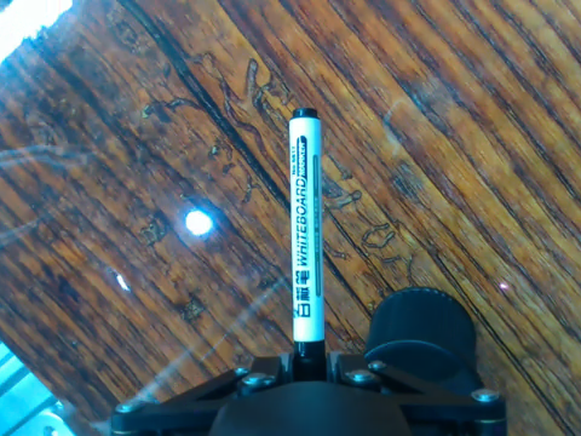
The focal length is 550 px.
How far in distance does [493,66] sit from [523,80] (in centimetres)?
2.3

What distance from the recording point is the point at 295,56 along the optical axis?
40.5 cm

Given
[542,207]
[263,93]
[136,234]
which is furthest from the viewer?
[136,234]

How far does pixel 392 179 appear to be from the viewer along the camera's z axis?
0.41 metres

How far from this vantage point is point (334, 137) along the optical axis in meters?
0.41

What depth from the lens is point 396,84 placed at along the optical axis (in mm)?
391

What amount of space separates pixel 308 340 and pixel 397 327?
22.6 cm

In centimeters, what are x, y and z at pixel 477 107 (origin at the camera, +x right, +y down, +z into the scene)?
(13.2, -7.8, 38.0)

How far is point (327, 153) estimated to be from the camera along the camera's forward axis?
41.7 centimetres

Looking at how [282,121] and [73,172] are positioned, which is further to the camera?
[73,172]

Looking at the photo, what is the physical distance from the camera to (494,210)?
39.5 centimetres

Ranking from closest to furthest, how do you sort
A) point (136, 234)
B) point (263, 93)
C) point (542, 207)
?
point (542, 207) → point (263, 93) → point (136, 234)

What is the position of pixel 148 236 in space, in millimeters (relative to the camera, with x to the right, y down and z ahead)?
(-122, 16, 478)

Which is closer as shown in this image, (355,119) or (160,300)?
(355,119)

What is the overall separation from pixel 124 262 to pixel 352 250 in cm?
20.5

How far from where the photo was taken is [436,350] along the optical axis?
33.2 centimetres

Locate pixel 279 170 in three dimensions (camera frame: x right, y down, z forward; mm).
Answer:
(-9, -38, 431)

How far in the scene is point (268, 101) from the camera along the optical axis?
41.9 centimetres

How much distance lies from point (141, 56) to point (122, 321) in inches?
9.25

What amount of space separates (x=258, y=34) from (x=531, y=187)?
0.751ft

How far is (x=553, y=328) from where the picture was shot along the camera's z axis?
40.6 centimetres

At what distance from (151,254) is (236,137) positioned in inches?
5.21

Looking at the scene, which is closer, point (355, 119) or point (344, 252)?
point (355, 119)
